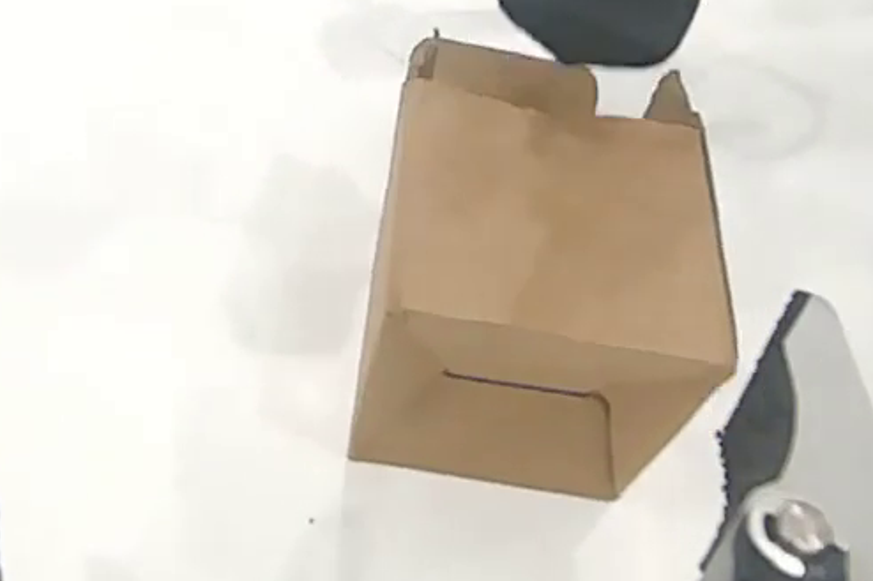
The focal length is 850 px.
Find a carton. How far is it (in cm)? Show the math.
Location: (539, 269)
Endpoints: (377, 247), (731, 301)
Span in the image = sqrt((731 - 377)**2 + (301 - 247)**2) = 358 px
Real span ~ 8.4 cm
Distance = focal length * real span / span in the image = 850 * 8.4 / 358 = 19.9 cm
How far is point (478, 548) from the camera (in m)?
0.234
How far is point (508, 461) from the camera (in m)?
0.237
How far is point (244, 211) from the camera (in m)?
0.302
